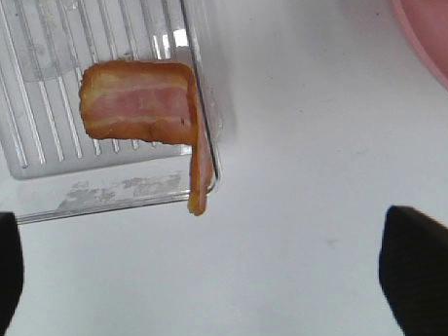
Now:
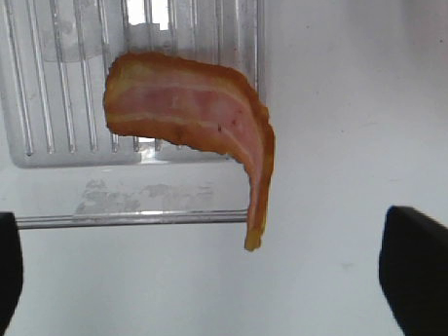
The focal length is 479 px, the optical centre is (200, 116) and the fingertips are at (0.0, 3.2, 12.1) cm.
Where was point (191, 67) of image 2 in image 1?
[149, 69]
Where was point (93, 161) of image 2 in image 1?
[80, 166]
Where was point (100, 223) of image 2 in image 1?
[79, 213]
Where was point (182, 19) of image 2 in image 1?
[137, 28]
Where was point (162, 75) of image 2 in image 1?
[126, 80]
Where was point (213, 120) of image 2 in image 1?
[176, 114]
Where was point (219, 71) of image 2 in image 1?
[171, 68]
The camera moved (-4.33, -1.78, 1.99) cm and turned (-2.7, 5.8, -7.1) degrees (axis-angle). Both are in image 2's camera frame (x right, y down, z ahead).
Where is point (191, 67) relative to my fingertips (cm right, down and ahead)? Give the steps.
Same point in image 1: (149, 69)
Lens distortion: small
Without the rotation = (149, 69) rotated by (2.7, -5.8, 7.1) degrees = (107, 36)
Shift in x = 107 - 191 = -84 px
Pixels from centre = 107 - 200 = -93 px
Depth = (focal length * move right - pixels from centre * move ahead) / shift = (479 * (-4.33) - (-93) * 1.99) / (-84) = (-2074.07 - (-185.07)) / (-84) = -1889 / (-84) = 22.5 cm
Right of the camera = (x - centre x) * depth / focal length = (191 - 200) * 22.5 / 479 = -0.4 cm
Down from the camera = (y - centre y) * depth / focal length = (67 - 116) * 22.5 / 479 = -2.3 cm
From the fingertips = (right, down, depth) - fingertips = (-0.4, -2.3, 22.5) - (0.0, 3.2, 12.1) = (-0.4, -5.5, 10.4) cm
Between the fingers? no
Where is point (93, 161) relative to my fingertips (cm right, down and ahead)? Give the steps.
Same point in image 1: (80, 166)
Lens distortion: small
Without the rotation = (80, 166) rotated by (2.7, -5.8, 7.1) degrees = (23, 126)
Shift in x = 23 - 93 = -70 px
Pixels from centre = 23 - 200 = -177 px
Depth = (focal length * move right - pixels from centre * move ahead) / shift = (479 * (-4.33) - (-177) * 1.99) / (-70) = (-2074.07 - (-352.23)) / (-70) = -1721.84 / (-70) = 24.6 cm
Right of the camera = (x - centre x) * depth / focal length = (93 - 200) * 24.6 / 479 = -5.5 cm
Down from the camera = (y - centre y) * depth / focal length = (161 - 116) * 24.6 / 479 = 2.3 cm
From the fingertips = (right, down, depth) - fingertips = (-5.5, 2.3, 24.6) - (0.0, 3.2, 12.1) = (-5.5, -0.9, 12.5) cm
Between the fingers? no
